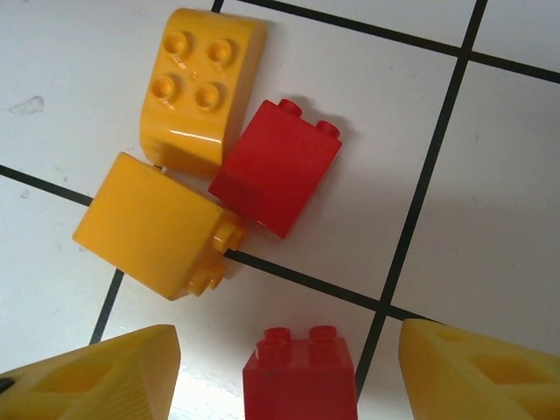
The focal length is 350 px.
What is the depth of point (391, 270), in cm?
12.5
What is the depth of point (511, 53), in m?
0.127
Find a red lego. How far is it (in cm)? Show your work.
Position in the image: (299, 376)
Opposite edges: (242, 372), (353, 372)
Size in the image = 353 - 242 = 111 px
Real size ≈ 3.1 cm
Depth = focal length * real size / size in the image = 350 * 3.1 / 111 = 9.8 cm
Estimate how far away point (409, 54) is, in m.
0.131
